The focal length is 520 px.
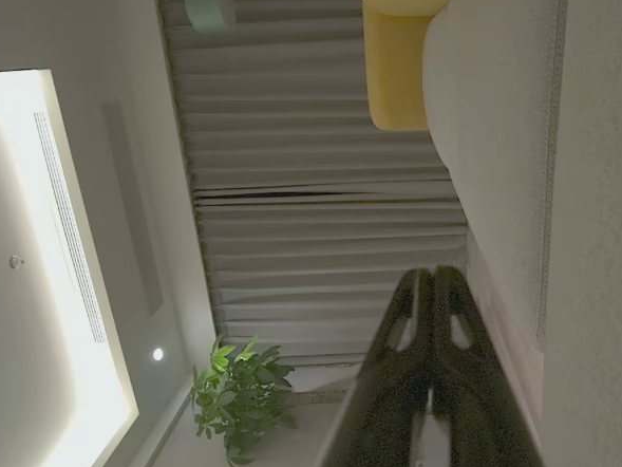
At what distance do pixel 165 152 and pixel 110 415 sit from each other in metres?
1.794

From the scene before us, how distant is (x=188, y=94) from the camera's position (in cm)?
392.7

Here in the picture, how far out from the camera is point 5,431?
269.7cm

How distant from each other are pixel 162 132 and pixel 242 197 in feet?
2.284

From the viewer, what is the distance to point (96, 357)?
10.873 feet

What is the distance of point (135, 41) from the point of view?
3.817m

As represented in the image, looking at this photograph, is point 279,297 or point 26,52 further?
point 279,297

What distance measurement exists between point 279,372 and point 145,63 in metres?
2.285

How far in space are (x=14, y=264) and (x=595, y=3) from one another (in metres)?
2.950

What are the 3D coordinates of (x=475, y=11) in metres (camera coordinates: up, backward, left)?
(0.382, -0.858, -0.278)

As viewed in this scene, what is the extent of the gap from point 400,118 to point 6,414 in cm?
238.6

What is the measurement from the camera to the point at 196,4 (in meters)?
3.200

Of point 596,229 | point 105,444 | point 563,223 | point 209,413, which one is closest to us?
point 596,229

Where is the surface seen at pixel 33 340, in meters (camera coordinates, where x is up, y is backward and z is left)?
(-0.532, -2.879, 1.341)

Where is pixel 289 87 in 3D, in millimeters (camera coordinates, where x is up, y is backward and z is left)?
(1024, -3778, 135)

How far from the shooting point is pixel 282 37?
3.680 meters

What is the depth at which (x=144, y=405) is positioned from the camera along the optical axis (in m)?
3.951

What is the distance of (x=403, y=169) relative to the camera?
3.815 metres

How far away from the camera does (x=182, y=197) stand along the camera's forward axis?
162.57 inches

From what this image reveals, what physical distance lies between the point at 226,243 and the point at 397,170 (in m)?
1.441

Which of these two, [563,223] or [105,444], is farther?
[105,444]

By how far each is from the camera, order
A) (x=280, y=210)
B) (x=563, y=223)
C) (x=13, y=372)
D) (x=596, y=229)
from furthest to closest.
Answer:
(x=280, y=210) > (x=13, y=372) > (x=563, y=223) > (x=596, y=229)

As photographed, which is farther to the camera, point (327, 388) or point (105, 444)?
point (327, 388)
